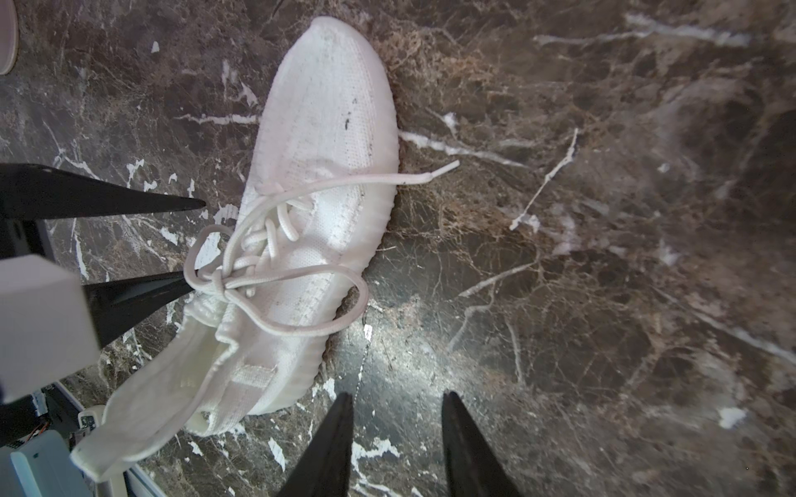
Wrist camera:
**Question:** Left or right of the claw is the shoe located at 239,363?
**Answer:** Left.

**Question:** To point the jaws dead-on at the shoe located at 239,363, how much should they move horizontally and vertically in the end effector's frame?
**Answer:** It's 8.9 cm left and 3.9 cm down.

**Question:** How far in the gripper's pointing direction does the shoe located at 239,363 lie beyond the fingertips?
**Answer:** 5.5 cm in the pointing direction.

